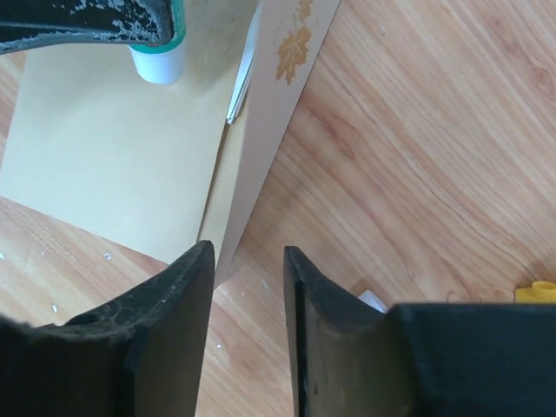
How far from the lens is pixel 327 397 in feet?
0.214

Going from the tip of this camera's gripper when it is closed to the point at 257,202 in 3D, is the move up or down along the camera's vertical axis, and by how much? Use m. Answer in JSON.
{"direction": "up", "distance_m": 0.020}

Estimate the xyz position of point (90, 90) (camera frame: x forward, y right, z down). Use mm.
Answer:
(153, -79, -50)

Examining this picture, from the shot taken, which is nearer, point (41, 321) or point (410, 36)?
point (410, 36)

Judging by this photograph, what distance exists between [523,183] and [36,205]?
217 mm

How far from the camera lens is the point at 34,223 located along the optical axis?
16.7 centimetres

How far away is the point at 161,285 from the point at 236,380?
0.376 feet

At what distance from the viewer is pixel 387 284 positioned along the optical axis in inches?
6.95

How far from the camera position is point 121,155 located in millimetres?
160

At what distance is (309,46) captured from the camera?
14.7 centimetres

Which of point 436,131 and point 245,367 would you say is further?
point 245,367

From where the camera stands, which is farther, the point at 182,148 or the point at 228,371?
the point at 228,371

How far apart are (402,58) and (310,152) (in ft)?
0.172

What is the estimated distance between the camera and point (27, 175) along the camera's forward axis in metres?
0.161

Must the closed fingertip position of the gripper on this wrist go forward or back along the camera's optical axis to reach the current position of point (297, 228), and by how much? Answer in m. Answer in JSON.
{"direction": "forward", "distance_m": 0.020}

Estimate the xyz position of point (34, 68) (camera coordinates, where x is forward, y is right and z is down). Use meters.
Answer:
(0.150, -0.102, -0.059)

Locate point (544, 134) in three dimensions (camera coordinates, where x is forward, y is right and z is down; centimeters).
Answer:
(16.1, 11.2, -3.1)

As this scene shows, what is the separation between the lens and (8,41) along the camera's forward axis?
9.1 cm

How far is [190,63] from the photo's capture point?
15.1cm

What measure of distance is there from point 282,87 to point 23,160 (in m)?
0.118

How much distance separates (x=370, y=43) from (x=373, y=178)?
0.055 meters

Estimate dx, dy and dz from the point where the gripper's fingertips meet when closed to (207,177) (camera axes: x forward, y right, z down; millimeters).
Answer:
(13, -19, -31)

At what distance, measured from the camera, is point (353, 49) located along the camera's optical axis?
5.95 inches

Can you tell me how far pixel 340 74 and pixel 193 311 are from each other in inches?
4.26

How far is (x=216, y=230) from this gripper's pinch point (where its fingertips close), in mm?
26
